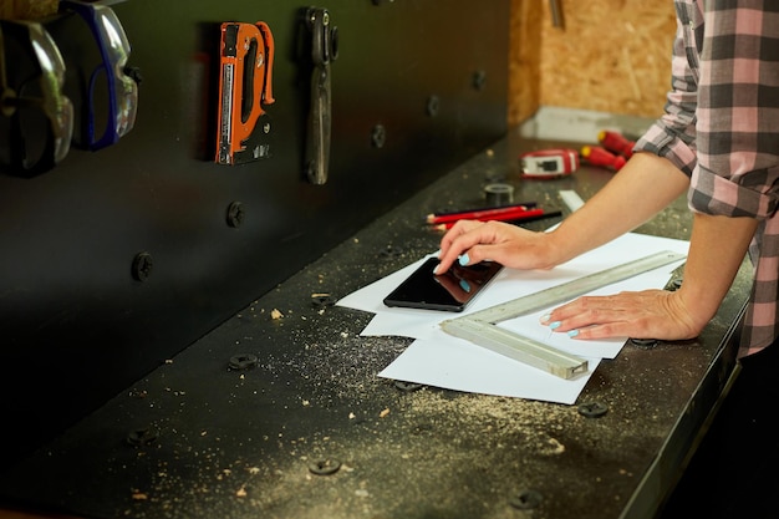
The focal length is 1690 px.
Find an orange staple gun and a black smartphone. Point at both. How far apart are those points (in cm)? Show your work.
Orange staple gun: pixel (244, 92), depth ≈ 187.5 cm
Black smartphone: pixel (442, 286), depth ≈ 200.6 cm
Gap across the image ≈ 31.2 cm
Depth gap = 200.6 - 187.5 = 13.1 cm
Distance = sqrt(gap across the image^2 + depth gap^2) = sqrt(31.2^2 + 13.1^2) = 33.8 cm
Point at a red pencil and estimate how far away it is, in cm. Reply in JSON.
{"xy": [499, 218], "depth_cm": 226.6}
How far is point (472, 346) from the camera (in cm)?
185.4
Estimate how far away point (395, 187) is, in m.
2.366
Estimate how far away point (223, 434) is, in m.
1.690
